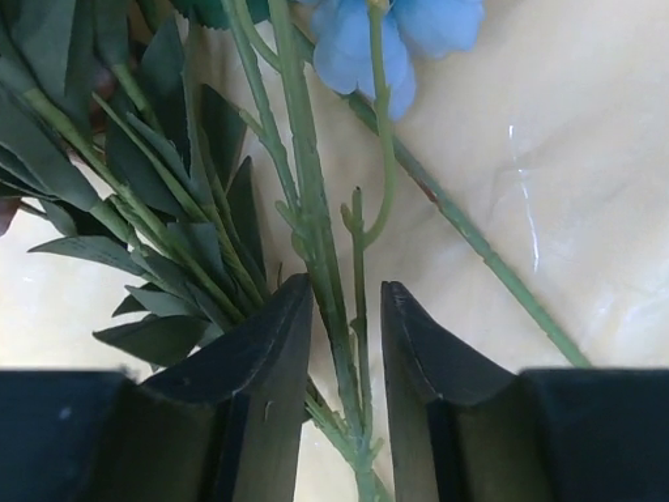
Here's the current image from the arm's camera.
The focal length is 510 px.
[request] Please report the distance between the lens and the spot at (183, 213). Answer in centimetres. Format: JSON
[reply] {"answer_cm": 13.1}
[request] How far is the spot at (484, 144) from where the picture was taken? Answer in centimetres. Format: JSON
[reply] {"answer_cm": 14.7}
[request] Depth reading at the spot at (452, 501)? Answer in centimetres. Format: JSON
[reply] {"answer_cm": 5.9}
